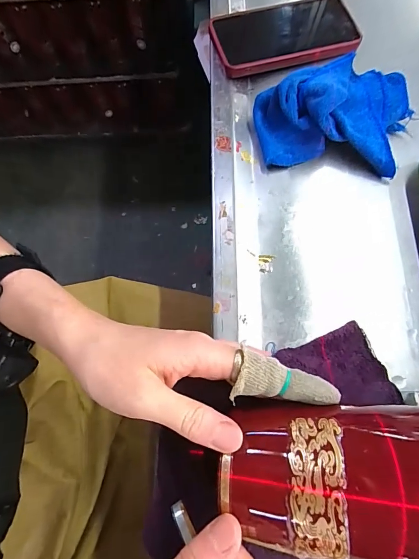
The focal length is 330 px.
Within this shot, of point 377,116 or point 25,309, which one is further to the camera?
point 377,116

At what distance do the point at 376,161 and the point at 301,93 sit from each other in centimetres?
10.2

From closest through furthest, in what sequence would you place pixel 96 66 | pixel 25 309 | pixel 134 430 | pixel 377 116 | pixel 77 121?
1. pixel 25 309
2. pixel 377 116
3. pixel 134 430
4. pixel 96 66
5. pixel 77 121

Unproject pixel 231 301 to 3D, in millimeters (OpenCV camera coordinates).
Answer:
(20, 21, 310)

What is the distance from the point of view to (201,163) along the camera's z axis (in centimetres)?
128.3

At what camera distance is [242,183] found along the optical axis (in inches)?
13.89

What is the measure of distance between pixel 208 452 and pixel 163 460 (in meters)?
0.04

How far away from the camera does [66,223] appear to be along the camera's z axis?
1.11 m

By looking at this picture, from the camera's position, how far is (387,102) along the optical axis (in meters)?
0.35

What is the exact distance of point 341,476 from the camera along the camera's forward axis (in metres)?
0.17

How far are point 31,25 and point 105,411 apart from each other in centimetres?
98.7

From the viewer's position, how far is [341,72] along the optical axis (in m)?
0.34

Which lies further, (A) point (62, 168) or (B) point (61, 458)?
(A) point (62, 168)

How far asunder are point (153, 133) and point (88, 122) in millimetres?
210

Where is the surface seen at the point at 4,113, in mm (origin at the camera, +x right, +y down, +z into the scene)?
(-660, -533, 1092)

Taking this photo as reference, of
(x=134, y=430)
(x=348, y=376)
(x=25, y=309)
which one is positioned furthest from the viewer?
(x=134, y=430)

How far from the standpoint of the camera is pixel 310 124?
338mm

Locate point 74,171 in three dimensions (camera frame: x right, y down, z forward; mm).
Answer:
(-520, -414, 1297)

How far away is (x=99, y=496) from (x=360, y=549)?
291 mm

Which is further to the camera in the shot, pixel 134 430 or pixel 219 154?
pixel 134 430

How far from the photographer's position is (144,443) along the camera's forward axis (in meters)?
0.39

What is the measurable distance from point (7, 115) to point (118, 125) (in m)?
0.35

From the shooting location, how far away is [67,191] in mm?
1361
